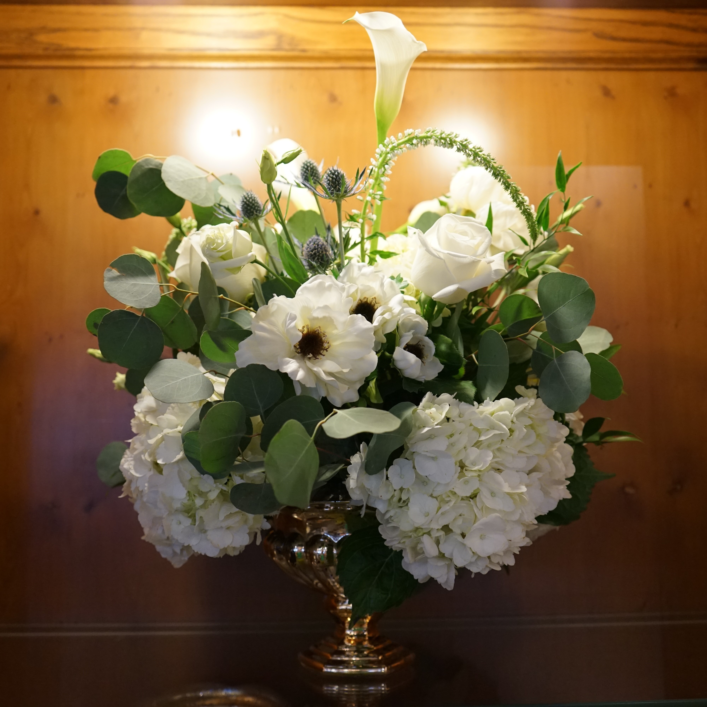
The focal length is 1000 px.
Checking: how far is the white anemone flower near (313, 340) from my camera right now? 27.6 inches
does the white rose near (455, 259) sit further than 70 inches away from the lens no
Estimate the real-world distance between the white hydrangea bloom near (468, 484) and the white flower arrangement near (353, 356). 4.8 inches
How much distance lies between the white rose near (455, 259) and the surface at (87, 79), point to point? 21.8 inches
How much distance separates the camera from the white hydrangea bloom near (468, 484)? 27.7 inches
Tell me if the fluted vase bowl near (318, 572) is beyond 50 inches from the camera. no
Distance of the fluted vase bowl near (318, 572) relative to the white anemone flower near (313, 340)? 8.3 inches
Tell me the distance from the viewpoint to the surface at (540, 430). 28.8 inches
